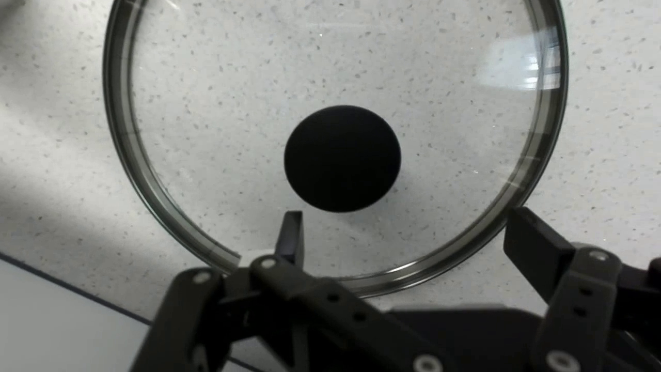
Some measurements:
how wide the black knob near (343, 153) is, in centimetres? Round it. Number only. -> 6
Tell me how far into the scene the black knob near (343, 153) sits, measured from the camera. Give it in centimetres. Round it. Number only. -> 18
